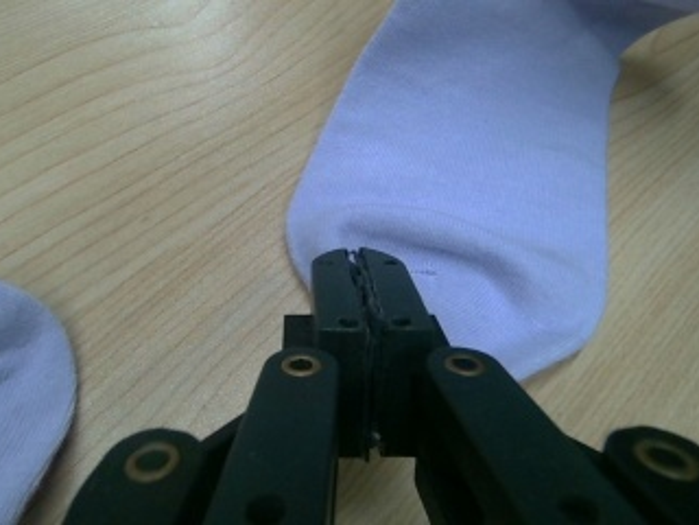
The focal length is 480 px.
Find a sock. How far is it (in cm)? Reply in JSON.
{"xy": [453, 180], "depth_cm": 11.9}
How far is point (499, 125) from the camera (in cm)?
13.4
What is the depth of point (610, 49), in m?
0.162
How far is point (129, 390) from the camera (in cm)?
10.5
